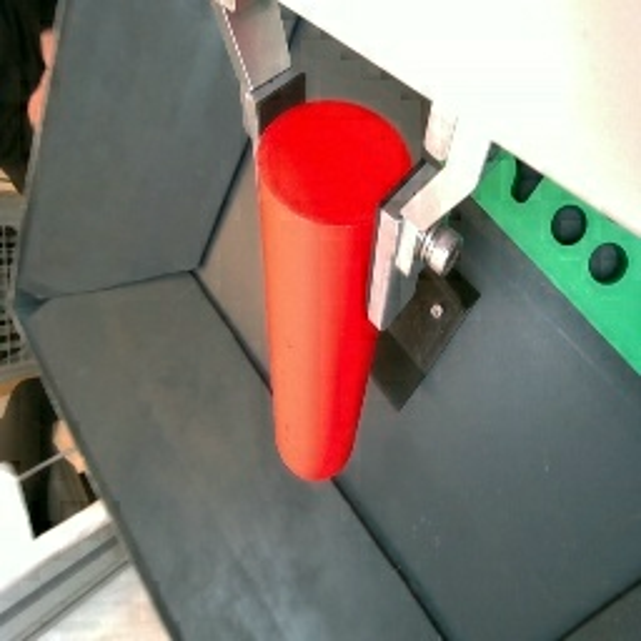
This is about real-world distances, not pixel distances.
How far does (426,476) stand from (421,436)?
32mm

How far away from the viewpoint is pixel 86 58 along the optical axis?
413 millimetres

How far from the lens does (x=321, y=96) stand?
0.417m

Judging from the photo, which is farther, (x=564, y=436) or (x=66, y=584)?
(x=66, y=584)

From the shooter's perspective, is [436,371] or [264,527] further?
[264,527]

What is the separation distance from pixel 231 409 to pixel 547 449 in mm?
335

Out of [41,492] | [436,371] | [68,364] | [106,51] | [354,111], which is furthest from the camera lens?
[41,492]

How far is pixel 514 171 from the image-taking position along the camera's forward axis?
0.950 feet

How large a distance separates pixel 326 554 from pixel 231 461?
0.134m

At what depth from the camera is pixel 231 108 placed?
447 mm

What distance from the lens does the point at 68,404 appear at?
48.1 cm

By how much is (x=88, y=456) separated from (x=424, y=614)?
1.325ft

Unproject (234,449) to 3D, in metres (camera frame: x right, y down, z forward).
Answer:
(-0.094, 0.115, 0.462)

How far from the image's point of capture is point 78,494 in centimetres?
117.7

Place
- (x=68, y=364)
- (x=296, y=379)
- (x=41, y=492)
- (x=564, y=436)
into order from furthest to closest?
(x=41, y=492) → (x=68, y=364) → (x=564, y=436) → (x=296, y=379)

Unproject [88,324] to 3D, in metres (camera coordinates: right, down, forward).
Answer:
(-0.299, 0.004, 0.518)

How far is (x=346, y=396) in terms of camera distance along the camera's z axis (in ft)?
0.576

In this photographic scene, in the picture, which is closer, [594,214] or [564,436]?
[594,214]

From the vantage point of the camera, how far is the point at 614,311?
268 mm

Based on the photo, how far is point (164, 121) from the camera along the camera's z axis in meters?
0.447

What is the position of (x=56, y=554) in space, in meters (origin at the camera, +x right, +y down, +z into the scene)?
(-0.294, 0.201, 0.443)

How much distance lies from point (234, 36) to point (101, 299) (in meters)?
0.488

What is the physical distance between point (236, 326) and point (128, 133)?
21.3 cm
